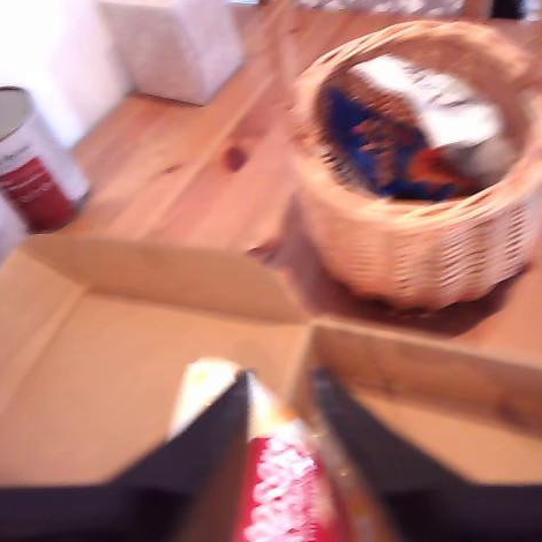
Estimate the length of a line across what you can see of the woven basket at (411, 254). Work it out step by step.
Actual span ≈ 23.1 cm
Edge pixels: (427, 20), (439, 307)
Apparent span = √((439 - 427)² + (307 - 20)²) = 287 px
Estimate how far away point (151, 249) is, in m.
0.356
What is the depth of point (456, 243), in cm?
33.7
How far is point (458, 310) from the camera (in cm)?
39.9
